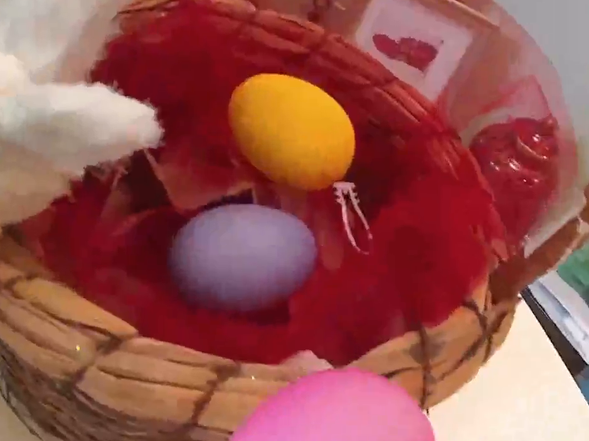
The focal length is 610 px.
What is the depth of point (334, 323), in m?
0.222
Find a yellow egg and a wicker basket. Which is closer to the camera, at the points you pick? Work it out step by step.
Yellow egg: pixel (291, 130), depth ~ 22.8 cm
Wicker basket: pixel (135, 402), depth ~ 17.1 cm
Compare the depths: 17.1 < 22.8
Closer to the camera: wicker basket
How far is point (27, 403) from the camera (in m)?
0.249
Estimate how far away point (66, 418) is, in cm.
22.5
